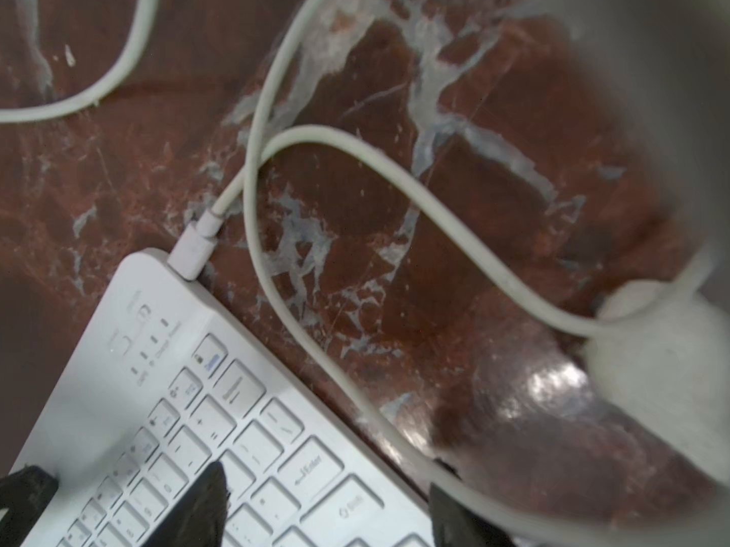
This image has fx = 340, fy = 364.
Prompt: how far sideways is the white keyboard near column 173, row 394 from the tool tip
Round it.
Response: From here, 0.06m to the left.

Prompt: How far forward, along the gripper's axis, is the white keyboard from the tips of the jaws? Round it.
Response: Still 0.03m.

